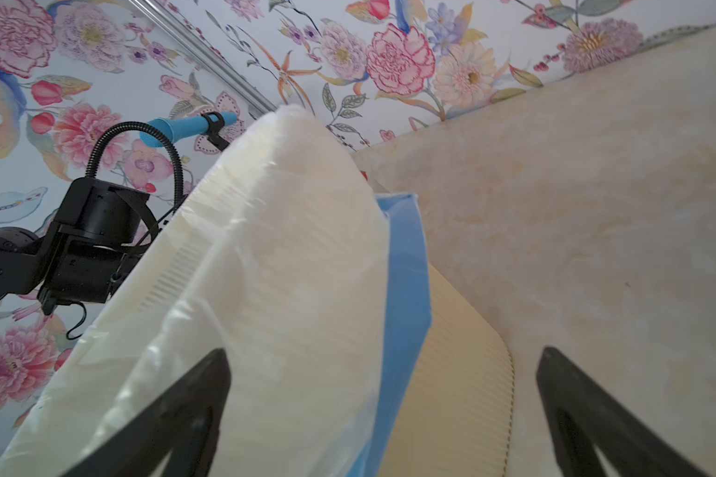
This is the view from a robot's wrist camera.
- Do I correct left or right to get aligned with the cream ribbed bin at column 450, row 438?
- right
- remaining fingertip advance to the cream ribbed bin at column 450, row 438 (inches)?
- 2.4in
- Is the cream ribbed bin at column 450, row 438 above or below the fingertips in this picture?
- below
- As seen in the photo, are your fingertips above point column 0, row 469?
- yes
